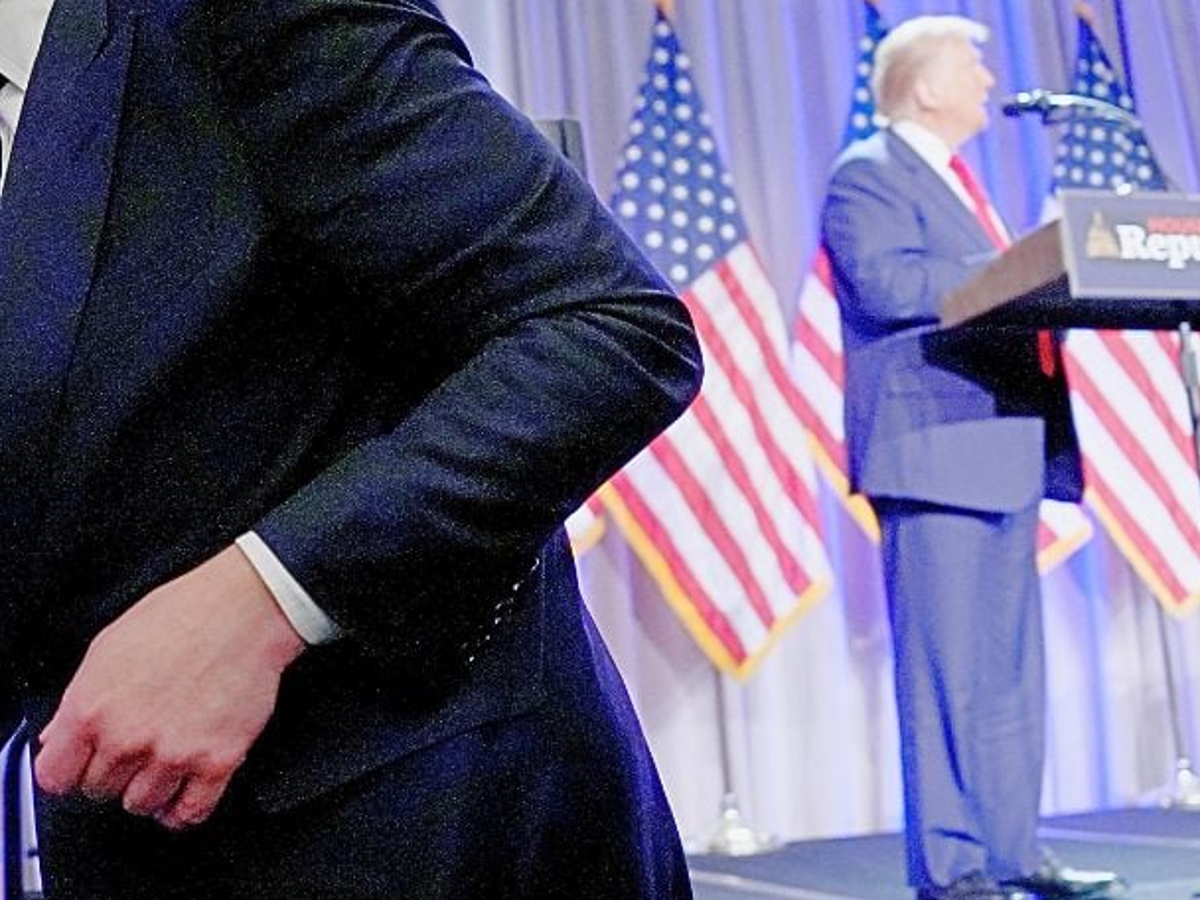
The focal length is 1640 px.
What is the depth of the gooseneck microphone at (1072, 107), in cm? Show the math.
Edge pixels: (1003, 105), (1139, 123)
Physical size across the line of sight: about 24.8 cm
Size in pixels = sqrt((1139 - 1003)^2 + (123 - 105)^2) = 137 px
Distance from the camera = focal length * physical size / size in pixels = 1640 * 24.8 / 137 = 296.9 cm
